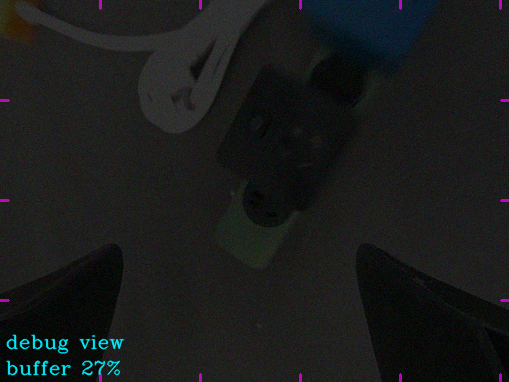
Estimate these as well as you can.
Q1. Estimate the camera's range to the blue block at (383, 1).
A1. 7.5 inches

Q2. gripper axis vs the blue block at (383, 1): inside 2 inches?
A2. no

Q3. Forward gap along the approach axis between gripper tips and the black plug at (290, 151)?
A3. 2.9 inches

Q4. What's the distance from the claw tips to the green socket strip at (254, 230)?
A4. 5.2 inches

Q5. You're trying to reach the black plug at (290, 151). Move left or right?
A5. right

